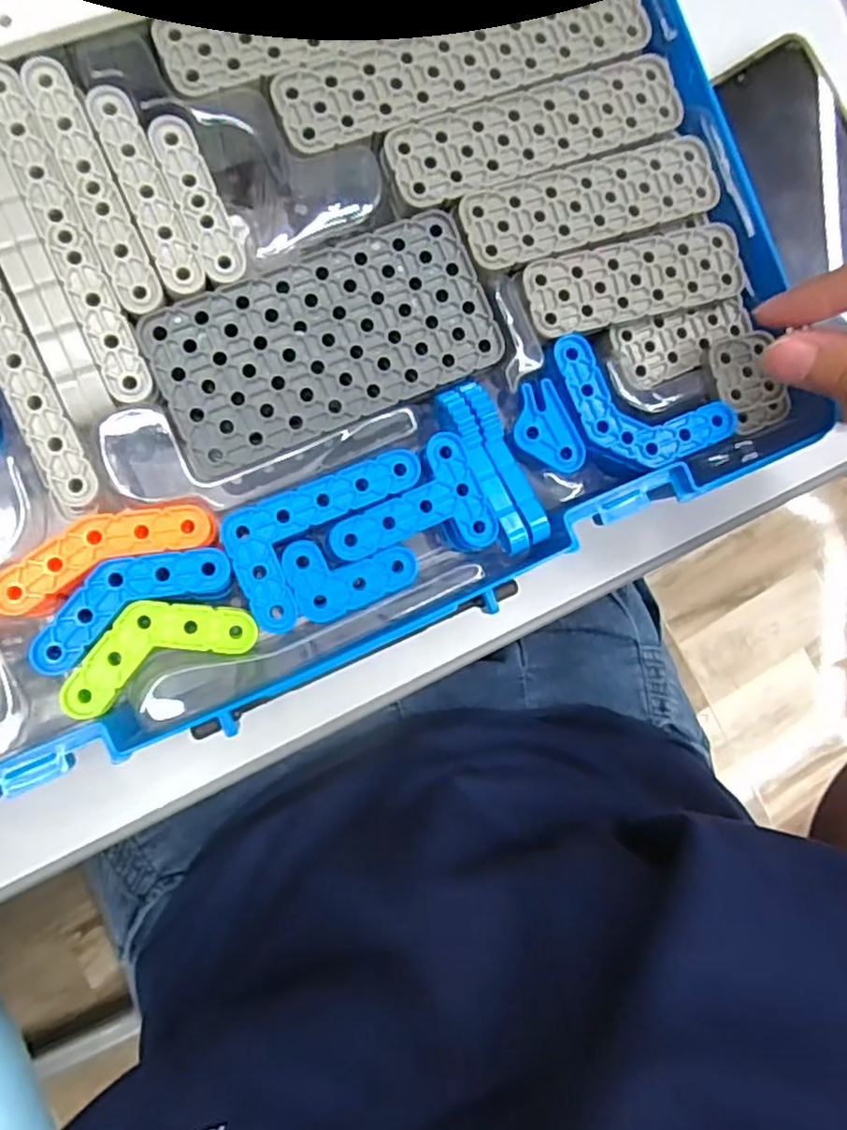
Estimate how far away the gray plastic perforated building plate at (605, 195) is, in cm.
21.9
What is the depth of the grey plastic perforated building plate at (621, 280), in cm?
22.4
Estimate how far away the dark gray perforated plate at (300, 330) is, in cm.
20.4
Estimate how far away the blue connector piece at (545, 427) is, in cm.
21.6
